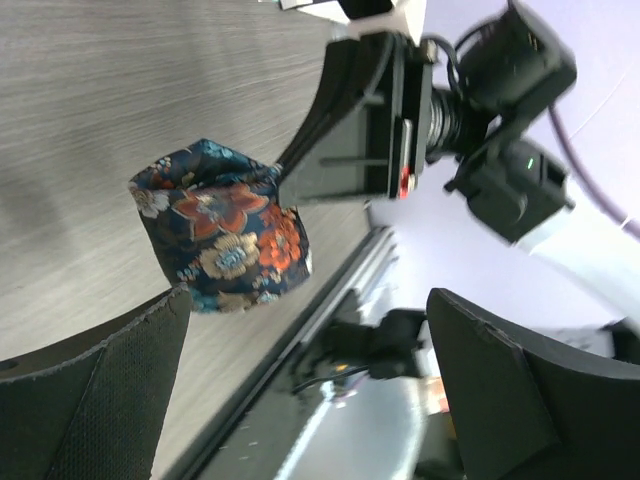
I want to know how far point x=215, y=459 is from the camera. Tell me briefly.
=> 15.2 inches.
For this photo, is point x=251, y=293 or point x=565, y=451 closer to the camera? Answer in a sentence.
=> It's point x=565, y=451.
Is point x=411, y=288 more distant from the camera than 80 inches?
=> No.
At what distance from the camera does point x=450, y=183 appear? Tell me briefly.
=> About 12.3 inches from the camera.
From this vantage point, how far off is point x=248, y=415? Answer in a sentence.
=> That's 16.8 inches.
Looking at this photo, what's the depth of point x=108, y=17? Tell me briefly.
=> Estimated at 11.4 inches.
